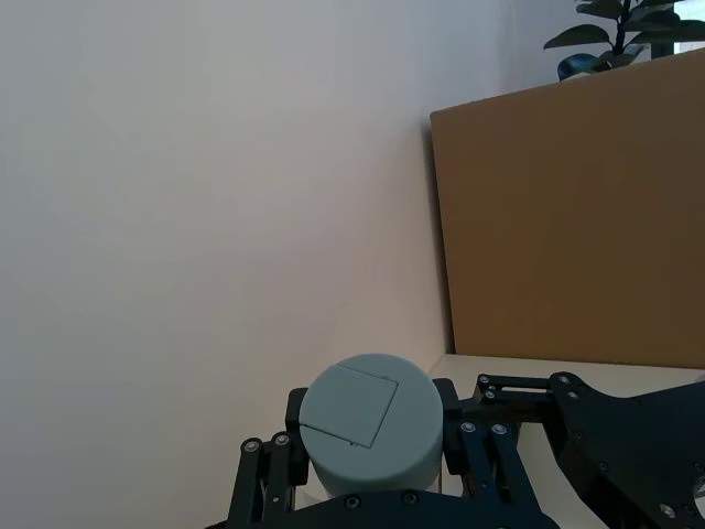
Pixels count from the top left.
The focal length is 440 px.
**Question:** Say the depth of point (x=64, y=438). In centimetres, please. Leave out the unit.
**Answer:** 30.1

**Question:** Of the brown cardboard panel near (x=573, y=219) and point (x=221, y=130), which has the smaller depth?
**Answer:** point (x=221, y=130)

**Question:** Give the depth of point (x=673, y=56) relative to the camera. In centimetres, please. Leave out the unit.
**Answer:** 69.7

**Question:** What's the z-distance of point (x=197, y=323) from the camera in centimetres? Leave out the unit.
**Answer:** 40.2

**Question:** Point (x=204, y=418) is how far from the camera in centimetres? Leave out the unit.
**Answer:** 40.4

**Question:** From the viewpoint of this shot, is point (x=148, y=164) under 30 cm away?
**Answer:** No.

